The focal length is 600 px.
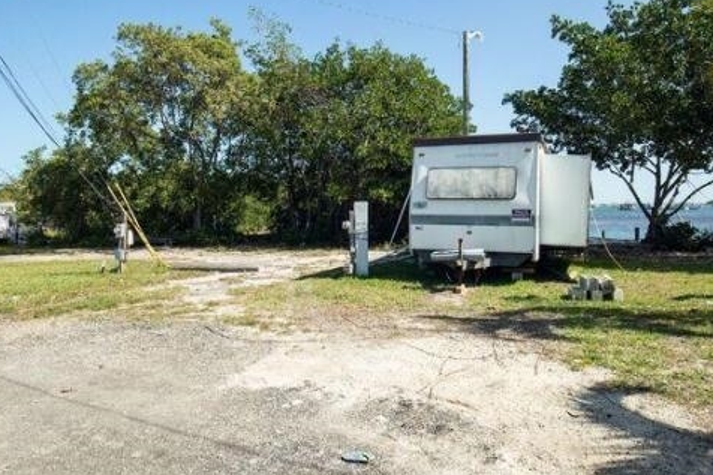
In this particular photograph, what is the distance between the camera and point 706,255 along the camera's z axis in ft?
52.9

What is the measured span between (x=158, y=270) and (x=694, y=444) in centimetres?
1165

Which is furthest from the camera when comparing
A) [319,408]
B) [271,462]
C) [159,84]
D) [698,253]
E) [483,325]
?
[159,84]

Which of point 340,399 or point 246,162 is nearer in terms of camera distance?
point 340,399

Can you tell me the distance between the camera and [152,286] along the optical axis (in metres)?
11.1

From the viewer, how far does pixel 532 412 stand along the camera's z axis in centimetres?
439

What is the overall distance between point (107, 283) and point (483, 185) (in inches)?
285

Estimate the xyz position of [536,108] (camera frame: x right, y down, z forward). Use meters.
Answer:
(5.64, -4.04, 18.58)

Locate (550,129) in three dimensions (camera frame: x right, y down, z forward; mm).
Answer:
(6095, -3399, 18698)

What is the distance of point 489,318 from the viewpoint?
7635mm

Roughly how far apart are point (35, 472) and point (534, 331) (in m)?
5.02

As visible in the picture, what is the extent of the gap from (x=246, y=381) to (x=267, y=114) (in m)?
18.3

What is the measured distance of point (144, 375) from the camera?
553 centimetres

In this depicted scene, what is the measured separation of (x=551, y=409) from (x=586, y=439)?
0.53 m

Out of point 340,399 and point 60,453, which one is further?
point 340,399

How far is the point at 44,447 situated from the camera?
3944 mm

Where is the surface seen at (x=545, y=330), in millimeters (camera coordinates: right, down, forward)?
(2134, 1041, 6774)

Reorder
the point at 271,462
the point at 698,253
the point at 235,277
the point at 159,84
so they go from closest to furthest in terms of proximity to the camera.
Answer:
1. the point at 271,462
2. the point at 235,277
3. the point at 698,253
4. the point at 159,84

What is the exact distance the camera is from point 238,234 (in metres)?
24.0

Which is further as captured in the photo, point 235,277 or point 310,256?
point 310,256

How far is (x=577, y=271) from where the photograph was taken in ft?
39.8

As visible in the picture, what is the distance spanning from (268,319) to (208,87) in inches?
648

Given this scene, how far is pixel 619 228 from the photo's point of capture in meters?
39.5
